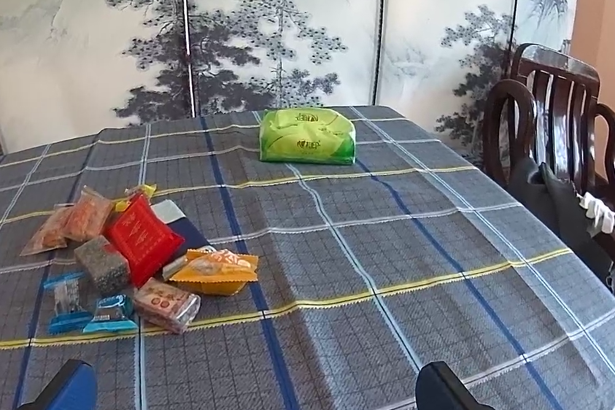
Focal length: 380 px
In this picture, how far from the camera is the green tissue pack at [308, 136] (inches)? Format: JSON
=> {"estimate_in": 20}
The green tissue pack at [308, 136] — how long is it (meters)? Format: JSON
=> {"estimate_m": 0.14}
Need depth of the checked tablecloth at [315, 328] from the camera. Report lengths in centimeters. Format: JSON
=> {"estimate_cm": 30}
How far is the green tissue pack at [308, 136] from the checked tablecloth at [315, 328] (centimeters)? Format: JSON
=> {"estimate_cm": 31}
